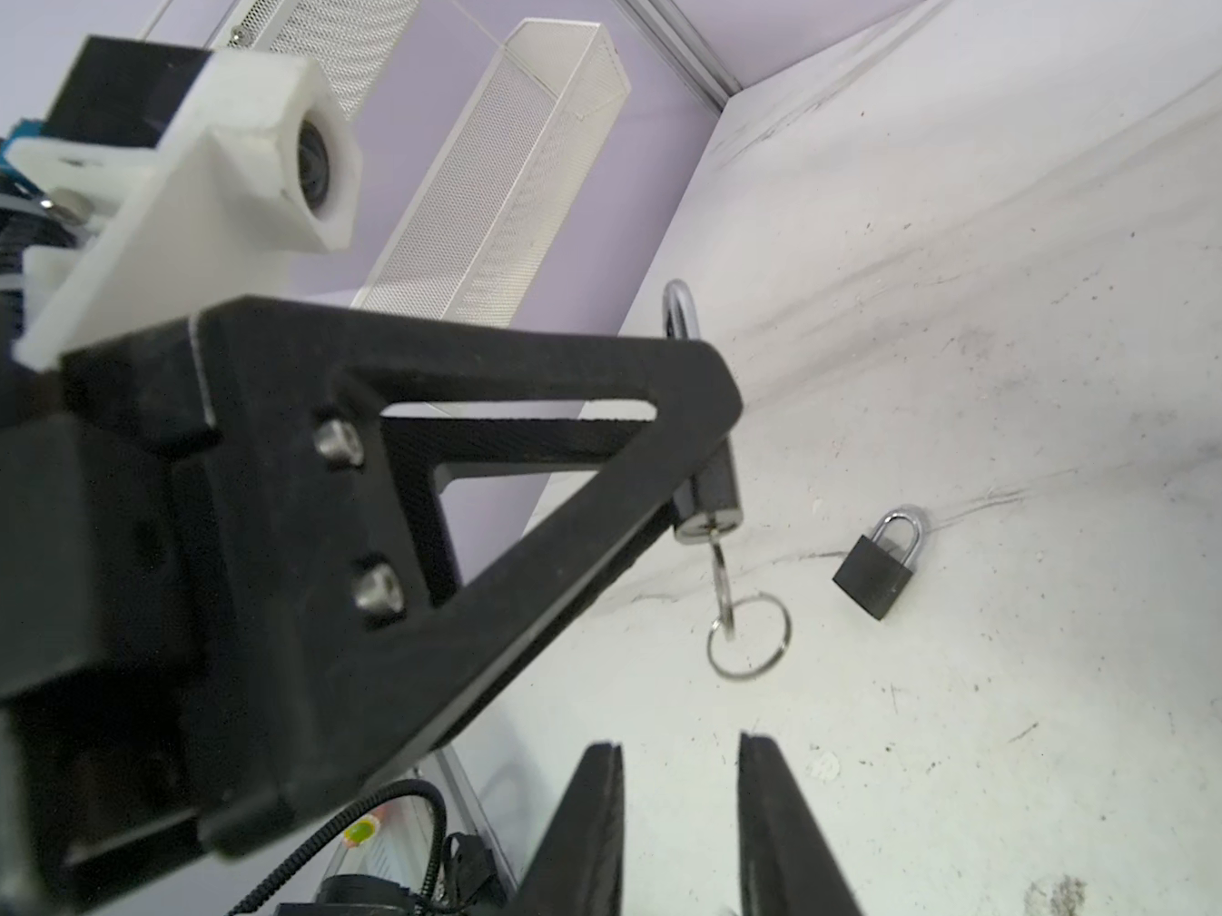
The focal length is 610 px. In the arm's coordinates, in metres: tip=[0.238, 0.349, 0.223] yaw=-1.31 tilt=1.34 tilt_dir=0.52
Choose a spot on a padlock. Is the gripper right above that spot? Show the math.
Padlock: pixel (874, 576)
Where the gripper would land: (666, 770)
Error right in the picture: about -0.051 m (measured in the arm's xy plane; from this camera angle, the point appears right of the landing spot)
Error up in the picture: about 0.126 m
Picture right, in the arm's axes = (cos(yaw), sin(yaw)) = (cos(-1.31), sin(-1.31)) = (0.258, -0.966)
Picture up, in the arm's axes = (-sin(yaw), cos(yaw)) = (0.966, 0.258)
Move = error right * picture right + error up * picture up = -0.051 * (0.258, -0.966) + 0.126 * (0.966, 0.258) = (0.109, 0.082) m
New position = tip + move = (0.238, 0.349) + (0.109, 0.082) = (0.347, 0.431) m
Distance to move = sqrt(0.109^2 + 0.082^2) = 0.136 m
Lined up (within 0.02 m)? 0.136 >= 0.02, so no
